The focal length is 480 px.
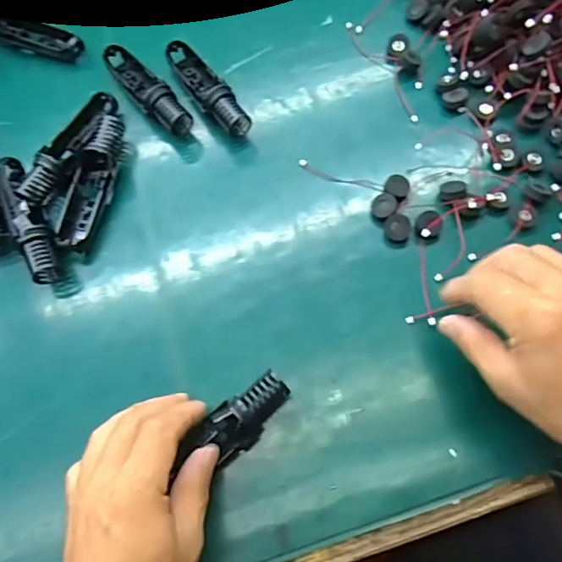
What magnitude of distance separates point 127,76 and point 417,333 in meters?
0.349

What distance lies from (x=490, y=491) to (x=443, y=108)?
312 millimetres

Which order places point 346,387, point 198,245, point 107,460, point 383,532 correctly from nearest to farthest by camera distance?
1. point 107,460
2. point 383,532
3. point 346,387
4. point 198,245

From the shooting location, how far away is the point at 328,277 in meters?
0.380

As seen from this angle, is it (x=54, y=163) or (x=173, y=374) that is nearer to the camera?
(x=173, y=374)

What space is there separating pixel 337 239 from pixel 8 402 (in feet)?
0.911

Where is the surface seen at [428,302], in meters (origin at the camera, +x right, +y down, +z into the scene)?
(0.112, 0.016, 0.366)

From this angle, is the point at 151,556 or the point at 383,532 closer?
the point at 151,556

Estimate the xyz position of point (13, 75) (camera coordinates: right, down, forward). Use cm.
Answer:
(-26.5, -20.3, 47.8)

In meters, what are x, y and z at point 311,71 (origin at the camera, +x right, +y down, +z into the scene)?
(0.029, -0.199, 0.459)

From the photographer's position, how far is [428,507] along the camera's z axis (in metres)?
0.318

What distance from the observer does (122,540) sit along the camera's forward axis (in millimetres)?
244

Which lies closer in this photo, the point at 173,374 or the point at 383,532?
the point at 383,532

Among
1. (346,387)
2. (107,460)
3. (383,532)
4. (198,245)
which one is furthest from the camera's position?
(198,245)

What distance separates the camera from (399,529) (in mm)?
314

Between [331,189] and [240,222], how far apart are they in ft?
0.271

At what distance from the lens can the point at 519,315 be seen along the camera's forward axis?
25.9cm

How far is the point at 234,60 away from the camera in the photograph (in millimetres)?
465

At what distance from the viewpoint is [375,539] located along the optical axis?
313mm

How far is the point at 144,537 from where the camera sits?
0.247m

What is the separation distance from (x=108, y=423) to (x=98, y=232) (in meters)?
0.174

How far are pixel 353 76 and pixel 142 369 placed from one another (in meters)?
0.324

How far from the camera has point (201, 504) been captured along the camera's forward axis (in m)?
0.293
